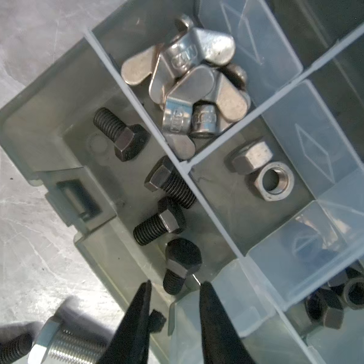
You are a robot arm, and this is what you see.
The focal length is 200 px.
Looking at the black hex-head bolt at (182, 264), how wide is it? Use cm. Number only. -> 2.0
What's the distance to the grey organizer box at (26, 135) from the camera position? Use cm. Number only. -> 11.4
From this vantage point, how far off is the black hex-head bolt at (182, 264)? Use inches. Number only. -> 4.9
